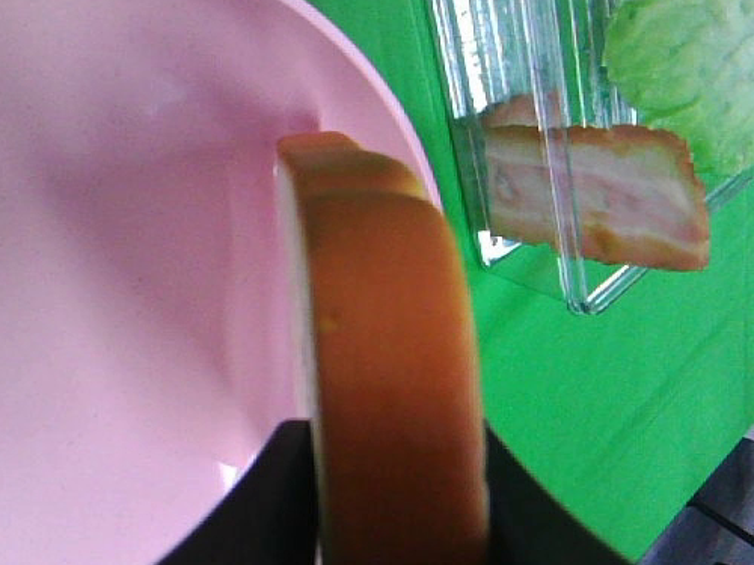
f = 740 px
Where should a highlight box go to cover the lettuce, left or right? right
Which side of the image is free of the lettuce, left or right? left
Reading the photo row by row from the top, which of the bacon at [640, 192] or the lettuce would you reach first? the lettuce
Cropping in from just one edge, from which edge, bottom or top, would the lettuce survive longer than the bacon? bottom
